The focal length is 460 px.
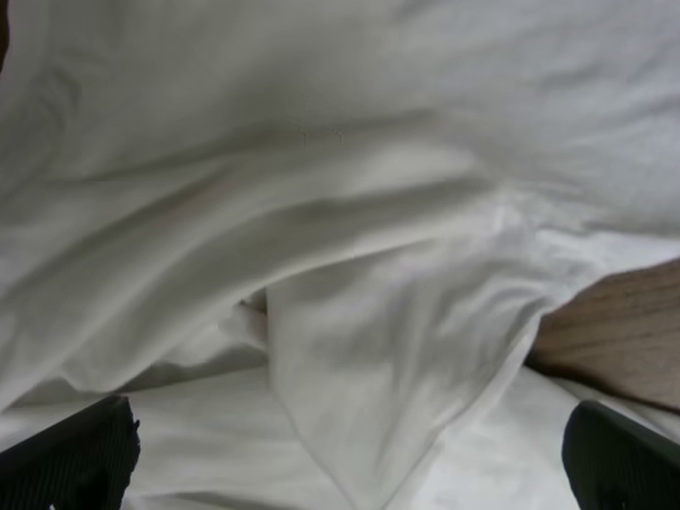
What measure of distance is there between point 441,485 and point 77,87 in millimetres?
265

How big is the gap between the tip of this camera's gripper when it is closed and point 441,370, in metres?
0.10

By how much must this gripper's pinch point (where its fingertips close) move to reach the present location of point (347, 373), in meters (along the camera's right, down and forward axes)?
(0.001, 0.014, 0.095)

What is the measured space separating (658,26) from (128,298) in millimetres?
269

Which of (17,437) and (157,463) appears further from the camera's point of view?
(17,437)

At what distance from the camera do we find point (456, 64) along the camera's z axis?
190mm

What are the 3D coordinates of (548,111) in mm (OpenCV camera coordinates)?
(85, -59, 185)

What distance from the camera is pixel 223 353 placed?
236mm

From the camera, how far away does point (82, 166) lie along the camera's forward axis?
0.24m

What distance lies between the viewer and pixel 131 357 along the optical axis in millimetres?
249

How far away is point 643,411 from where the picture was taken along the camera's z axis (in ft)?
0.63

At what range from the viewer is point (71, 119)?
0.775 feet

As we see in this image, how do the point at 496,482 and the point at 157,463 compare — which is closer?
the point at 496,482

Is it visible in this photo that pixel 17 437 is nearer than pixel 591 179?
No

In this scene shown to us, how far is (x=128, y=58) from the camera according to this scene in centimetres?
22.4

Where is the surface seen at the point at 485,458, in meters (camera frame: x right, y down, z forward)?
(0.063, 0.088, 0.197)

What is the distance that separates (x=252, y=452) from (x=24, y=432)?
14.8 centimetres

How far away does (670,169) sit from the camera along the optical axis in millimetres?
177

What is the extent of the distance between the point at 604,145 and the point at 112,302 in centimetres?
24.7

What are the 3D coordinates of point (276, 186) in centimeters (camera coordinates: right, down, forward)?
(-2.9, -3.2, 21.6)

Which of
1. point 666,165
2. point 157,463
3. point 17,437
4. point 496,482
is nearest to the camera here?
point 666,165

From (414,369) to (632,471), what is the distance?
121 millimetres

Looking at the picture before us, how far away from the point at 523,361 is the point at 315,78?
156 mm

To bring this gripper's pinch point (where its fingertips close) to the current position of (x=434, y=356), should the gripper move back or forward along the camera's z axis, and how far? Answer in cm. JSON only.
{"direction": "forward", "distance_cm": 10.3}

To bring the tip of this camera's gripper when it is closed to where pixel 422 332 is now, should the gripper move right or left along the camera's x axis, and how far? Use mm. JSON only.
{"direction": "right", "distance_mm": 36}

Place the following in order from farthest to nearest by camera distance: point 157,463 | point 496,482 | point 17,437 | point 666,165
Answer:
point 17,437 > point 157,463 > point 496,482 > point 666,165

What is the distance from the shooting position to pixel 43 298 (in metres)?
0.26
